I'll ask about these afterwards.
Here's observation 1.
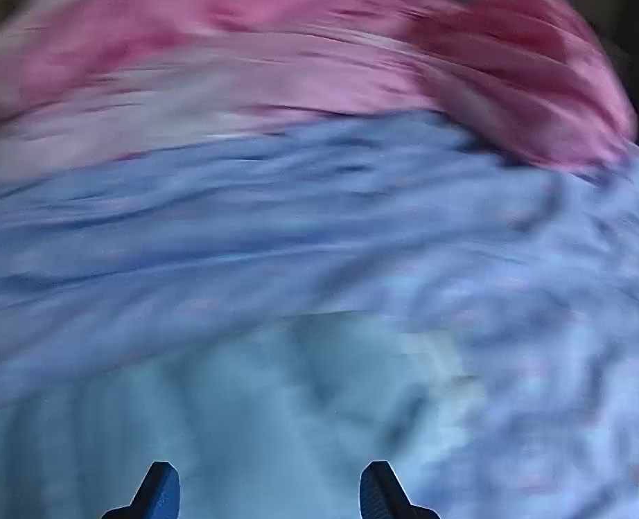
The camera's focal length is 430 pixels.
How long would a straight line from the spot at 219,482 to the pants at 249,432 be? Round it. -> Estimated: 3 centimetres.
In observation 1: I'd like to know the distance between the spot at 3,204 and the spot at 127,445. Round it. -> Estimated: 38 centimetres.
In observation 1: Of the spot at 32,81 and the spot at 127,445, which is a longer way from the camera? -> That would be the spot at 32,81.
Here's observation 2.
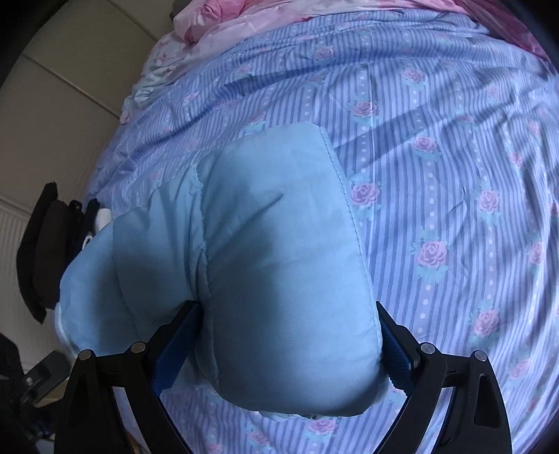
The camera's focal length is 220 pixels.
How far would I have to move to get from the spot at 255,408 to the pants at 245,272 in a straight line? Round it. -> approx 6 centimetres
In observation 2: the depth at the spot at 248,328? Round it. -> Roughly 8 centimetres.
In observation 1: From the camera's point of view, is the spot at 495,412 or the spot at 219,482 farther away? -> I think the spot at 495,412.
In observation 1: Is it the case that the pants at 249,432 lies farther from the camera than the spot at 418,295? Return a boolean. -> false
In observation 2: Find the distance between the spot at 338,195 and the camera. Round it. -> Approximately 9 centimetres.
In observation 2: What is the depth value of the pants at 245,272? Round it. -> Maybe 9 centimetres.
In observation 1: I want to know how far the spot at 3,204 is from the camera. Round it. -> 41 centimetres, roughly.
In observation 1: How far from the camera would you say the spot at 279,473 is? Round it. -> That's 19 centimetres.
